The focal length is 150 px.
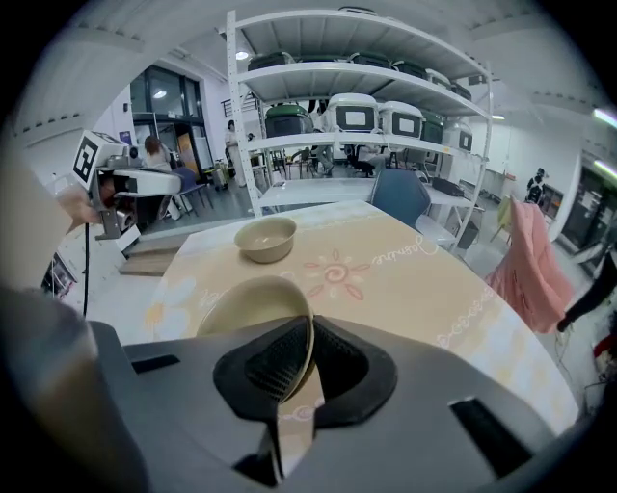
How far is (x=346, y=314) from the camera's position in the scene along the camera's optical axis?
6.78 inches

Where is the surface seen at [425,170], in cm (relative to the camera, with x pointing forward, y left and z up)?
(159.8, -162.9, 104.1)

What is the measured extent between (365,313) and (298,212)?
360 mm

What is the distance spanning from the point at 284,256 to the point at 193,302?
0.183m

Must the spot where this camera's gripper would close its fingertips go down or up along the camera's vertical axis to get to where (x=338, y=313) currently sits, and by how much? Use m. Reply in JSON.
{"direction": "down", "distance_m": 0.036}

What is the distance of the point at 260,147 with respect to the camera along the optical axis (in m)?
0.736

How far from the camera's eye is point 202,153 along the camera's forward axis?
4.218 meters

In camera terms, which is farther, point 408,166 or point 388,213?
point 408,166

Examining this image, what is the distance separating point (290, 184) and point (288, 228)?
116.2 centimetres

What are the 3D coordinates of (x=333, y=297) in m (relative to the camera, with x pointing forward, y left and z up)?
(0.197, -0.032, -0.074)

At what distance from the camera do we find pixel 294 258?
272 mm

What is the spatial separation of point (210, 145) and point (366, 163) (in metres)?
6.013

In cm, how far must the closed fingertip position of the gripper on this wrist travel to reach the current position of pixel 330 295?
10.1

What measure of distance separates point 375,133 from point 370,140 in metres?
0.069

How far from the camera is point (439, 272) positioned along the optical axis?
0.675 ft

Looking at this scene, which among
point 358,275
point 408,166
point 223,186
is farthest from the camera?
point 223,186

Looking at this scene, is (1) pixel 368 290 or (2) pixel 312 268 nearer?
(1) pixel 368 290

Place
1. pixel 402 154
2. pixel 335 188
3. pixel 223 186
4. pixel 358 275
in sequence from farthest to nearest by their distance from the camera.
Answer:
pixel 223 186 > pixel 402 154 > pixel 335 188 > pixel 358 275

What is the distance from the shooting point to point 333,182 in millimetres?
1304

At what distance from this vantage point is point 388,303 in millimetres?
176

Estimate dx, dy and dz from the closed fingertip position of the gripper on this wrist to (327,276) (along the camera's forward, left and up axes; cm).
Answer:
(12.2, -3.5, 0.1)

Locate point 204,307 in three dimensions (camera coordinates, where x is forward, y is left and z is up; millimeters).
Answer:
(186, 163, -98)

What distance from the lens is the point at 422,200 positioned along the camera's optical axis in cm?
83.6

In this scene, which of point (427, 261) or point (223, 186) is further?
point (223, 186)

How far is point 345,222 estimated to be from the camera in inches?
14.61

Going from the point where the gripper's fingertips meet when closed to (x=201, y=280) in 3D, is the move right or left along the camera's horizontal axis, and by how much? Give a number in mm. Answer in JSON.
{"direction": "left", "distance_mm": 200}

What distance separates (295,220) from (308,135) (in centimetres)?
64.4
